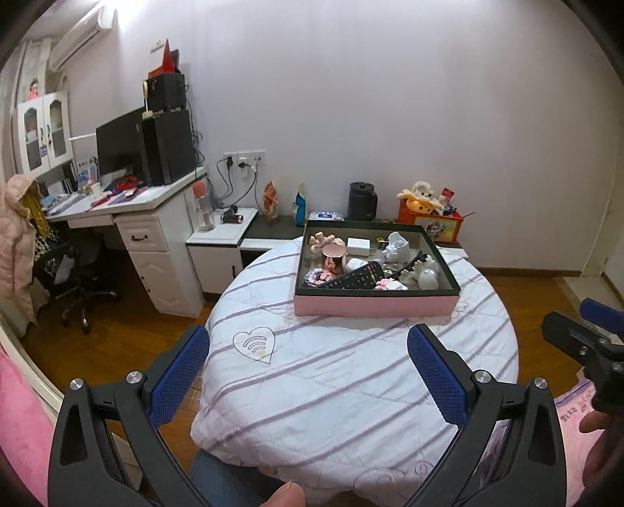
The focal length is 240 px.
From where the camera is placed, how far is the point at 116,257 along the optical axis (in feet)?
5.707

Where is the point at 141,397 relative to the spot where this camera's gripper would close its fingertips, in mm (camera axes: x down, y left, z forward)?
(12, 55, -75)

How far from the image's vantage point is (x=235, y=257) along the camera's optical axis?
115.9 cm

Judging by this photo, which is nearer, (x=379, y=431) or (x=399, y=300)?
(x=379, y=431)

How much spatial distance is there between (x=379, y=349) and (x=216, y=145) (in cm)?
134.0

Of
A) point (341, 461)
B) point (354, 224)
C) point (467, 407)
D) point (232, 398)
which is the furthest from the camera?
point (354, 224)

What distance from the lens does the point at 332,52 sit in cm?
87.9

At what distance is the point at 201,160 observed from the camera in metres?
1.270

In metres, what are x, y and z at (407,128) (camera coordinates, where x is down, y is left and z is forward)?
(-0.683, -0.541, 1.068)

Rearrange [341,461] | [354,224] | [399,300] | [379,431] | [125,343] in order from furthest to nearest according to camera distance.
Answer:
[125,343] > [354,224] > [399,300] > [379,431] > [341,461]

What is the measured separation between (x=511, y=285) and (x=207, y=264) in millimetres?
2196

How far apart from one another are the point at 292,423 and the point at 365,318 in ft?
0.679

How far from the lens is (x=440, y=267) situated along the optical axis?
42.0 centimetres

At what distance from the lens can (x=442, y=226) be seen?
1.103m

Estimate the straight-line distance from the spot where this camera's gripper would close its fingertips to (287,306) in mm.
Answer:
277

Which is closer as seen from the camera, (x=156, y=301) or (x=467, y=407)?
(x=467, y=407)

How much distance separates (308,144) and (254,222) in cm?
52.8

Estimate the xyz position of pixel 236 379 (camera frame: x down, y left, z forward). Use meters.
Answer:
(0.167, 0.095, 0.287)

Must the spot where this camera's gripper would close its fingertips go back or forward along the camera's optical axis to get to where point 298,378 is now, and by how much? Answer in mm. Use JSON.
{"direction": "forward", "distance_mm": 159}

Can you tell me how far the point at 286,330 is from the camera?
36.0 cm

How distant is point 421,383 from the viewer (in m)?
0.268

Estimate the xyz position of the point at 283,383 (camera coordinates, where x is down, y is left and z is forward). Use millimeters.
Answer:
(167, 29, 283)

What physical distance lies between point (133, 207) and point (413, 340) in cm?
113.7

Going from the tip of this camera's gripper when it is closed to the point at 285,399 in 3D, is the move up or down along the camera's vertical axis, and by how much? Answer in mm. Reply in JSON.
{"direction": "down", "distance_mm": 146}

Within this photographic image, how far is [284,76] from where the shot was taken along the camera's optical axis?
97.6 cm

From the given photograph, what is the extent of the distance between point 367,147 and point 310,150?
0.307 m

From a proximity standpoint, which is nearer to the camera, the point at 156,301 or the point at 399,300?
the point at 399,300
